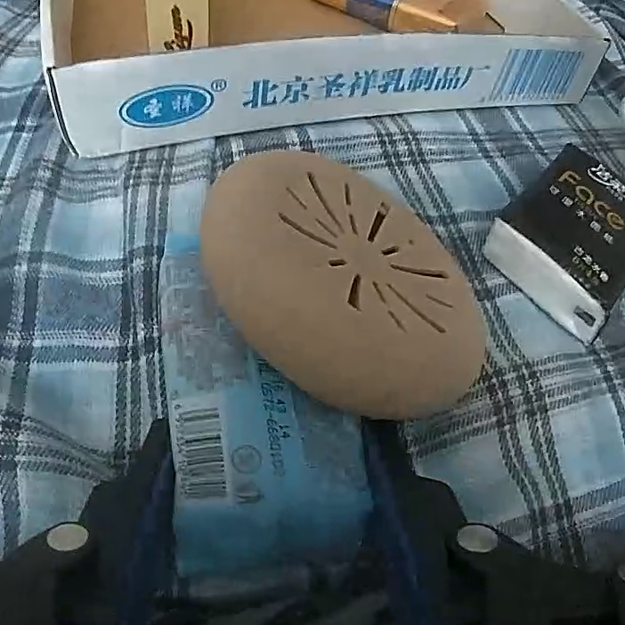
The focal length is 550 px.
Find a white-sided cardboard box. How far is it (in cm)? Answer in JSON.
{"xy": [283, 60], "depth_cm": 17.0}
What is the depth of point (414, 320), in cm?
12.2
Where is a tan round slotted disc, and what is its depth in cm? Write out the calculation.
Location: (323, 268)
Endpoints: (217, 179), (464, 392)
Span in the image = √((464 - 217)² + (392 - 179)²) = 326 px
Real span ≈ 7.5 cm
Distance from the camera = focal length · real span / span in the image = 550 · 7.5 / 326 = 12.7 cm
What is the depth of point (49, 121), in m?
0.200
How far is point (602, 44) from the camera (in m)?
0.199
